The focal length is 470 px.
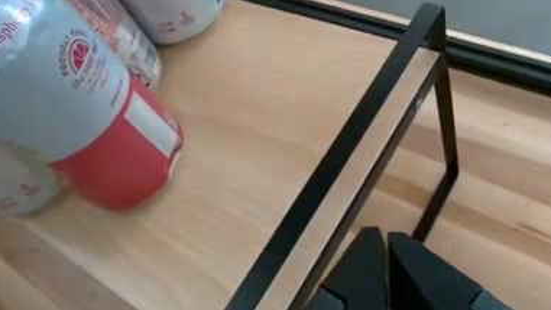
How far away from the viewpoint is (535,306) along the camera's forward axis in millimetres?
299

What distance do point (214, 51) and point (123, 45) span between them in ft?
0.192

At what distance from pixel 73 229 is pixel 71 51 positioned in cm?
11.5

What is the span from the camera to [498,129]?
0.375m

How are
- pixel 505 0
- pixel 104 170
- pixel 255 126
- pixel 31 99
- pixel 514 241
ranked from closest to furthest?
pixel 31 99 < pixel 104 170 < pixel 255 126 < pixel 514 241 < pixel 505 0

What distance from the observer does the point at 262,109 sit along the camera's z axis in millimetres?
279

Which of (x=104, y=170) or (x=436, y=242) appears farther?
(x=436, y=242)

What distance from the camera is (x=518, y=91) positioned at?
386 millimetres

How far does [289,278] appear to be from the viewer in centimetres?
21.7

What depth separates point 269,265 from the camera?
186 mm

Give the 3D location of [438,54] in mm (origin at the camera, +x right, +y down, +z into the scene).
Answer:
(88, -54, 244)

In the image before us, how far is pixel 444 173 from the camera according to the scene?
1.220 ft

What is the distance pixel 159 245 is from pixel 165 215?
1.7 centimetres

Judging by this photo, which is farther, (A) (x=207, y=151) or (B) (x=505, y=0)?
(B) (x=505, y=0)

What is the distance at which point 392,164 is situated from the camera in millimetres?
395

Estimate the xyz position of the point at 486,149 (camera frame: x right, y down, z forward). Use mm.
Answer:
(176, -4, 370)

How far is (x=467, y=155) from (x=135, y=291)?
0.272 meters

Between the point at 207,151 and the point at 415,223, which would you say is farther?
the point at 415,223

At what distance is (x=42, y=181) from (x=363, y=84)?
180mm

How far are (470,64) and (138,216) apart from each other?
12.25 inches

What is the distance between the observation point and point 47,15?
0.198 m

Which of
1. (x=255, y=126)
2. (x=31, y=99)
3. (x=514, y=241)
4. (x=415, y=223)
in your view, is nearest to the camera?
(x=31, y=99)

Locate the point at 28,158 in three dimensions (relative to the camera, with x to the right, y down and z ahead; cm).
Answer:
(-12.1, 0.2, 25.4)
